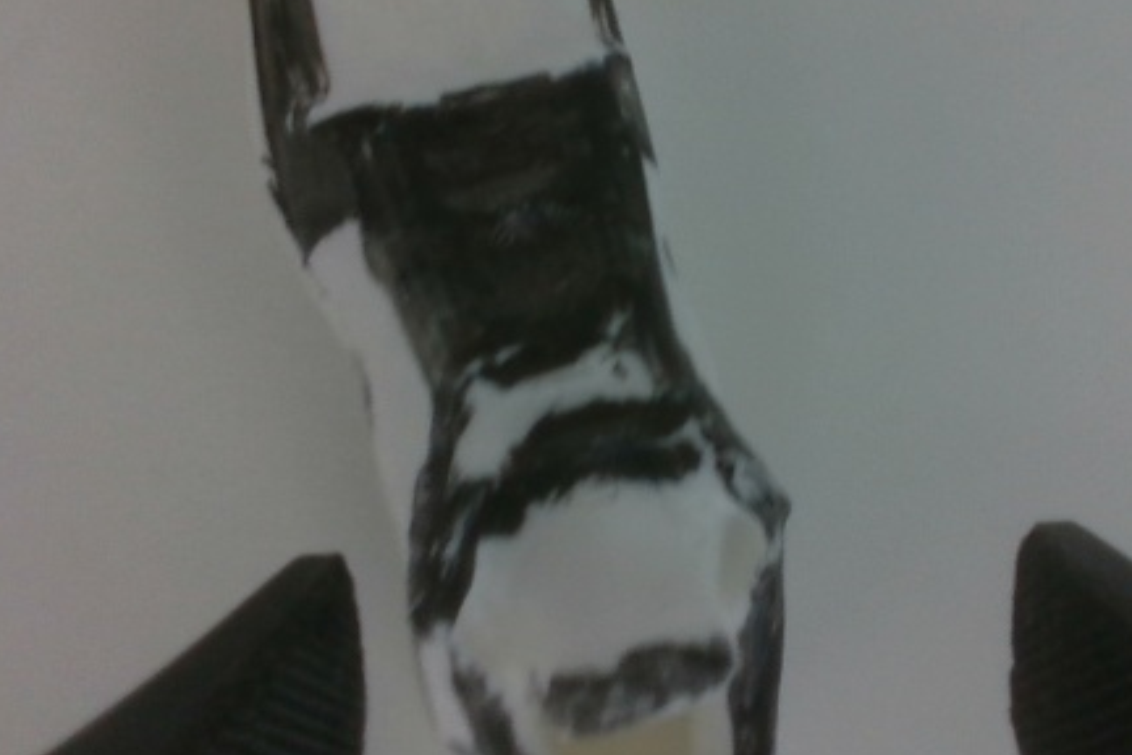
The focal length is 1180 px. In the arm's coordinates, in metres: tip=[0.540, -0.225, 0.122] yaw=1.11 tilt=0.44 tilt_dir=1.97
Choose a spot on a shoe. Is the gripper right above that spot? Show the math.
Shoe: pixel (590, 504)
Going straight down, the gripper lands at: (678, 583)
Gap right in the picture ~ -0.008 m
Gap up in the picture ~ 0.009 m
Picture right, in the arm's axes = (cos(yaw), sin(yaw)) = (cos(1.11), sin(1.11)) = (0.445, 0.896)
Picture up, in the arm's axes = (-sin(yaw), cos(yaw)) = (-0.896, 0.445)
Move = gap right * picture right + gap up * picture up = -0.008 * (0.445, 0.896) + 0.009 * (-0.896, 0.445) = (-0.012, -0.003) m
Target = tip + move = (0.540, -0.225) + (-0.012, -0.003) = (0.528, -0.228) m
Distance to move = sqrt((-0.012)**2 + (-0.003)**2) = 0.012 m
Lined up (within 0.02 m)? 0.012 < 0.02, so yes
